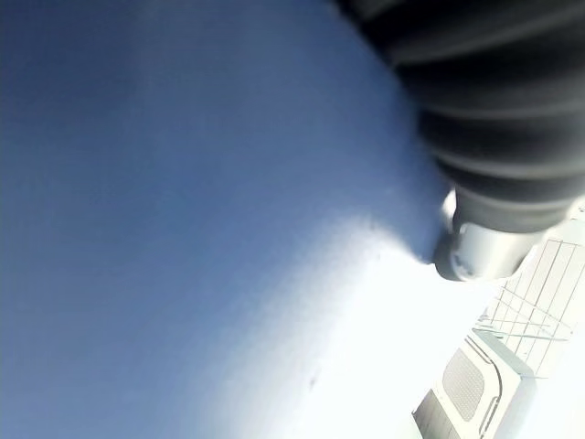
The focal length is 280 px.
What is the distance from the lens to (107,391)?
75 mm

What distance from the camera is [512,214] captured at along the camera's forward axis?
7.7 centimetres

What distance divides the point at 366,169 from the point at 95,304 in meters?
0.069

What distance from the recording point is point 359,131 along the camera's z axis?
0.220 feet

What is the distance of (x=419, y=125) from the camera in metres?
0.074

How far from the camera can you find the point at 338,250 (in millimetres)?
76

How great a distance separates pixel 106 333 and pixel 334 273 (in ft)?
0.190

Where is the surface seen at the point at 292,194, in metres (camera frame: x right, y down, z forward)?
(-0.002, -0.011, 0.073)

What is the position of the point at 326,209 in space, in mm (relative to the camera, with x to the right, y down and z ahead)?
(7, -7, 72)

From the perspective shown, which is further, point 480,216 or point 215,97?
point 480,216

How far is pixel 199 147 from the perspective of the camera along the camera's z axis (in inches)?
2.04

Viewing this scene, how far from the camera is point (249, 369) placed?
0.298ft

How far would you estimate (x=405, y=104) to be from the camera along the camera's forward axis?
7.0 cm

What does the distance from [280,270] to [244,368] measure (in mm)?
37

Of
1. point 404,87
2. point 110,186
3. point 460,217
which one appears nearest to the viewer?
point 110,186

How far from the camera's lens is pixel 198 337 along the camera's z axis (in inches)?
3.17

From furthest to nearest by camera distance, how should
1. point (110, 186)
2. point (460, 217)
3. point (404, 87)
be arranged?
point (460, 217), point (404, 87), point (110, 186)

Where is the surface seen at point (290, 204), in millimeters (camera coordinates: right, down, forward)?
(-2, -8, 75)

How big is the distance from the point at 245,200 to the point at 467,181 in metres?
0.059

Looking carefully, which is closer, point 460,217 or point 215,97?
point 215,97

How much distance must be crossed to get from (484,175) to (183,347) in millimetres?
92

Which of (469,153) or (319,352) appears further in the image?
(319,352)

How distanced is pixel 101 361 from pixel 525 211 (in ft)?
0.374
